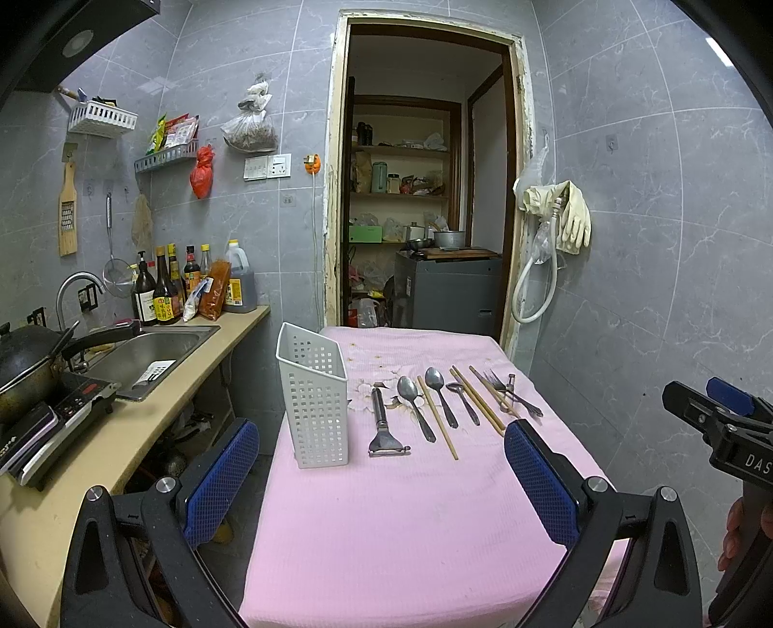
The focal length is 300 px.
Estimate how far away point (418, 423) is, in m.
0.465
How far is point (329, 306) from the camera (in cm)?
106.4
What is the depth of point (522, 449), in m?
0.091
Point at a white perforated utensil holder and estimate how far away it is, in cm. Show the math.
Position in the image: (318, 428)
Edge pixels: (284, 398), (346, 387)
Apparent span = sqrt((346 - 284)^2 + (398 - 387)^2) = 63 px
Actual span ≈ 7.2 cm
Depth = focal length * actual span / apparent span = 300 * 7.2 / 63 = 34.3 cm
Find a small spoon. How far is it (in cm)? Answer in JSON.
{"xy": [406, 389], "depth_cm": 54.4}
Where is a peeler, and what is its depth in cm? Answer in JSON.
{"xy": [385, 443], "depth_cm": 41.5}
